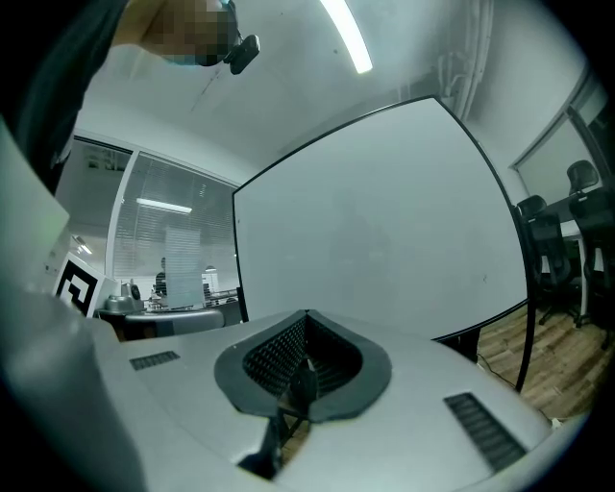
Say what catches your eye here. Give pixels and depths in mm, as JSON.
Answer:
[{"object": "whiteboard", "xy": [384, 221], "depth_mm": 392}]

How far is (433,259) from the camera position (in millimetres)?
320

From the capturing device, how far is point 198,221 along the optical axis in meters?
1.20

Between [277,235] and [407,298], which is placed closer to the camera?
[407,298]

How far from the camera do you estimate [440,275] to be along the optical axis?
0.31 metres

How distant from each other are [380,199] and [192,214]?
1.53 meters

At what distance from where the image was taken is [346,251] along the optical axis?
0.44m

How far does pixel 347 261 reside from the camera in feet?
1.42

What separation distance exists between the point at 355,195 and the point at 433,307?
405 millimetres

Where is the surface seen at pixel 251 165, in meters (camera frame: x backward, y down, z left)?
(-1.877, -1.137, 0.815)

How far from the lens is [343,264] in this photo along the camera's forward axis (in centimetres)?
43.8

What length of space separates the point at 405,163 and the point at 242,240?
734 millimetres

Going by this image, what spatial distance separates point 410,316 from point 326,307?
0.26m

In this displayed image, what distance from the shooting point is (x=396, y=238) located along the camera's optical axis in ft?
1.23

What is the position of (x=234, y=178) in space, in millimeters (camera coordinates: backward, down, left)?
(-1628, -832, 915)

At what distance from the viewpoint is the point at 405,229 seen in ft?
1.19

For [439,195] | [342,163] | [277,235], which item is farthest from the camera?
[277,235]
